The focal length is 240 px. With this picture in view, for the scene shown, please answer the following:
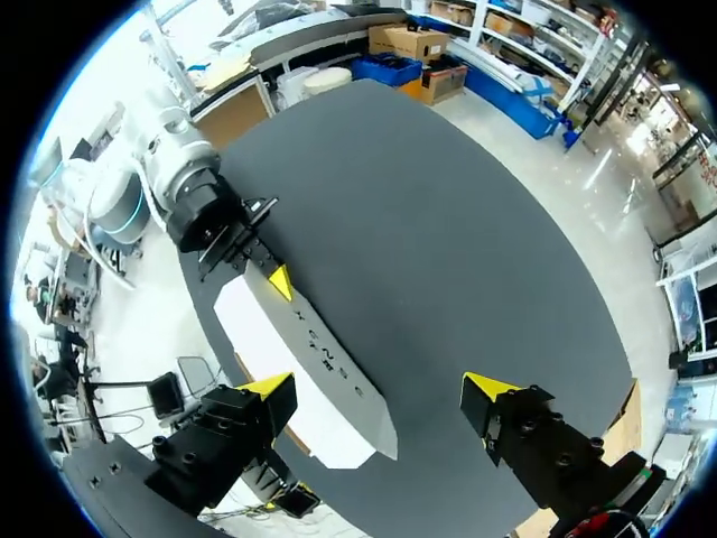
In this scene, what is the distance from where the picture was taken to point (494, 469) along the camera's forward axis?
0.932 feet

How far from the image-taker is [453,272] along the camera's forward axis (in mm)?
373

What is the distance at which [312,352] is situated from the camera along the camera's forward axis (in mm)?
219

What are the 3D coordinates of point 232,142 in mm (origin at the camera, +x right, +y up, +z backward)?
(-399, 402, -477)

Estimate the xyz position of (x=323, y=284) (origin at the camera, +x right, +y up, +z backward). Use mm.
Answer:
(-84, 4, -373)

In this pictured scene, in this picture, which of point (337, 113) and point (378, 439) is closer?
point (378, 439)

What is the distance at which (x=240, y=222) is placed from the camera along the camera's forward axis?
226 millimetres

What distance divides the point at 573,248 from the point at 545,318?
194mm

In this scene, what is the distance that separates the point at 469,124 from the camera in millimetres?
1463

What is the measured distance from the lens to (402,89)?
126.7 centimetres

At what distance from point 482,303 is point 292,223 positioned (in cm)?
35.8

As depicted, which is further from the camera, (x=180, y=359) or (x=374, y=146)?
(x=180, y=359)

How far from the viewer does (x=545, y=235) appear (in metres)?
0.388

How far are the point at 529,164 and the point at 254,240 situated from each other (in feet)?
6.463

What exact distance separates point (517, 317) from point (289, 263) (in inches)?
15.81

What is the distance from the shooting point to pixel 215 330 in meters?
0.357

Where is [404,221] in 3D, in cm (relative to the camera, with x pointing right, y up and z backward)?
(5.1, 11.3, -39.7)

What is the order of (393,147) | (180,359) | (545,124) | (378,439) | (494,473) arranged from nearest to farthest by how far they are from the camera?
(378,439), (494,473), (393,147), (180,359), (545,124)

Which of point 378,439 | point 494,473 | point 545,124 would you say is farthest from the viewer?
point 545,124

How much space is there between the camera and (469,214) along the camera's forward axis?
0.398 metres

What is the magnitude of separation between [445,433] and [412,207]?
38.7 cm

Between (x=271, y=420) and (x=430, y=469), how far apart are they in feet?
1.151

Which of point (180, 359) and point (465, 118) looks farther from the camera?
point (465, 118)
